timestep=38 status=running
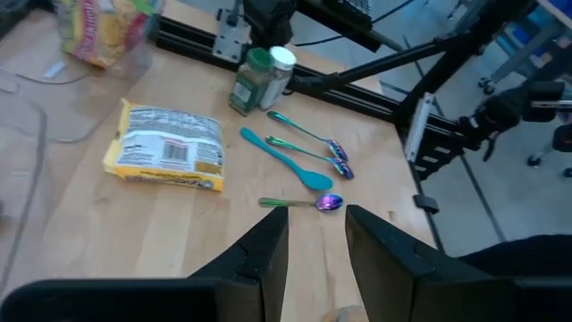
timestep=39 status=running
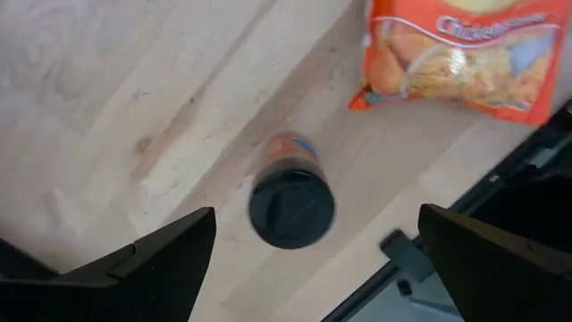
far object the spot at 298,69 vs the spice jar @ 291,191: The spot at 298,69.
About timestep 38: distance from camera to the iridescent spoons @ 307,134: 22 in.
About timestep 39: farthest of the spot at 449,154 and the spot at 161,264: The spot at 449,154.
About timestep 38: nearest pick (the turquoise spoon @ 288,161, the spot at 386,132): The turquoise spoon @ 288,161.
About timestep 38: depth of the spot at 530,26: 137 in.
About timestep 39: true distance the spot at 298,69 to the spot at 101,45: 6 in.
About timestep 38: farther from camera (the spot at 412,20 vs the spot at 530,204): The spot at 412,20.
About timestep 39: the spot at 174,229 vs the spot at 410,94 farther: The spot at 410,94.
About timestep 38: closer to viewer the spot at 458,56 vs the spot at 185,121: The spot at 185,121.
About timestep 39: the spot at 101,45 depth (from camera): 9 in.
